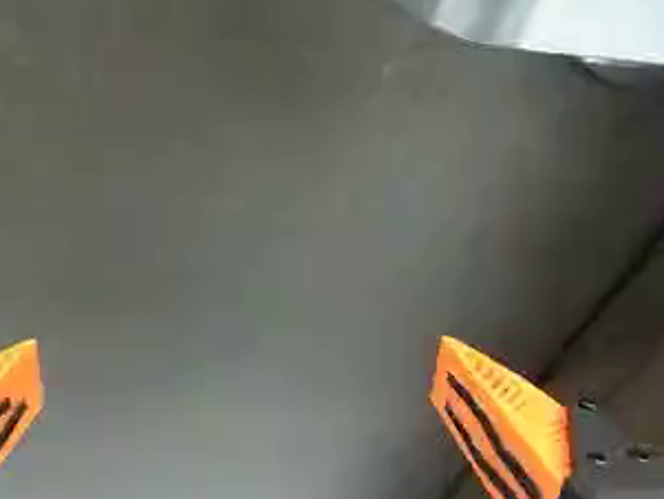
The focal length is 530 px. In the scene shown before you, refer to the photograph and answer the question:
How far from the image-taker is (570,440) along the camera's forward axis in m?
0.139

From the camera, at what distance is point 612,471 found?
12.9 cm

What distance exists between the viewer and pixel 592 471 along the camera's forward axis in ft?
0.436

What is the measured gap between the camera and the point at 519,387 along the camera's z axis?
0.164 m

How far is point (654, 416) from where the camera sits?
280 millimetres

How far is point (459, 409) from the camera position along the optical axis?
178 millimetres

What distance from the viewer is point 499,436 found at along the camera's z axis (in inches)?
6.06
